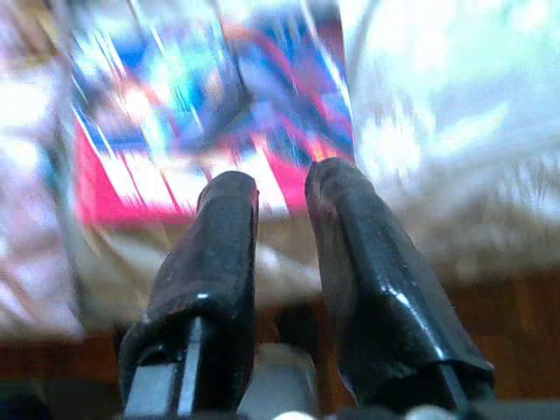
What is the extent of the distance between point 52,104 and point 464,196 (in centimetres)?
31.9

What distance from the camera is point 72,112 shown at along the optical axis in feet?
0.89

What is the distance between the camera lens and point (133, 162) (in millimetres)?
265

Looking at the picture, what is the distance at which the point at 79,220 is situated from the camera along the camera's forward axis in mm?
262

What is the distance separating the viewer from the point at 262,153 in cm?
25.3

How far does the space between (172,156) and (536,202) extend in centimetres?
27.0

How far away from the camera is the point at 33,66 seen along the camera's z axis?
27.6 centimetres

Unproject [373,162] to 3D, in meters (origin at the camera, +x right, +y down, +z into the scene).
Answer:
(0.070, -0.033, 0.261)

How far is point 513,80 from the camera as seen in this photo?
262 mm

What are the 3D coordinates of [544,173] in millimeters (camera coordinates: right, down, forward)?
(193, -24, 253)

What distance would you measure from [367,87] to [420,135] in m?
0.05

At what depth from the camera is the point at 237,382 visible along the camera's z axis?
64 mm

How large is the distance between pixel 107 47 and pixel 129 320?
22.4 centimetres

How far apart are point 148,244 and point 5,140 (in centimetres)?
13.7

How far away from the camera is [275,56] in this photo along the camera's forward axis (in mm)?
262

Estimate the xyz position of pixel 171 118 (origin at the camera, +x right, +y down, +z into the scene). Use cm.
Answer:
(-8.1, -6.7, 26.7)

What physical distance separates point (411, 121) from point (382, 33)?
7.6 centimetres

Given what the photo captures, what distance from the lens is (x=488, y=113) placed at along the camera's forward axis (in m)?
0.26
